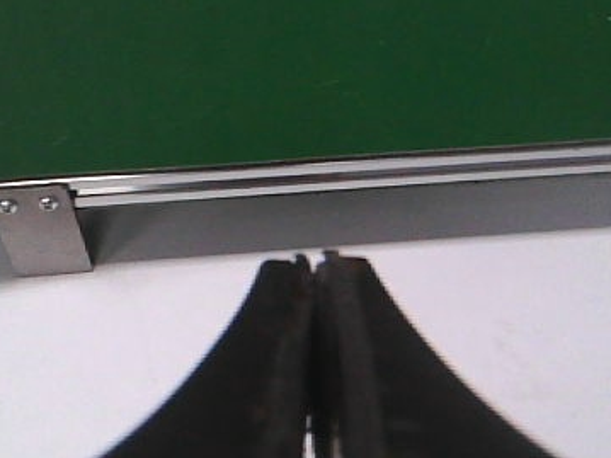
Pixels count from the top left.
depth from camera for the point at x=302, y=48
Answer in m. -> Approximately 0.376 m
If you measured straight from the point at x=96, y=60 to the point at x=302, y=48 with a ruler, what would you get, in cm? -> Approximately 9.3 cm
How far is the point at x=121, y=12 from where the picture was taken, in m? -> Approximately 0.385 m
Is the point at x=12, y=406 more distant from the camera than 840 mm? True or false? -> False
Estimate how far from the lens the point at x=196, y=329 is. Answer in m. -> Approximately 0.378 m
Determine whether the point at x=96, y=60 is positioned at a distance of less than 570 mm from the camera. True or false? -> True
